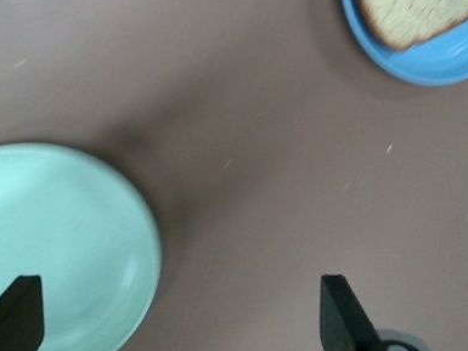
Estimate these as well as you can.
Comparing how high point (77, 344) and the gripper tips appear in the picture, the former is lower.
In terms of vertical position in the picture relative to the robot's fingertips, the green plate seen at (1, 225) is further up.
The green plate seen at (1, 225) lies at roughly 0.358 metres from the camera.
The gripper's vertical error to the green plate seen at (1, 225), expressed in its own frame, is 0.045 metres down.
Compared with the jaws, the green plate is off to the left.
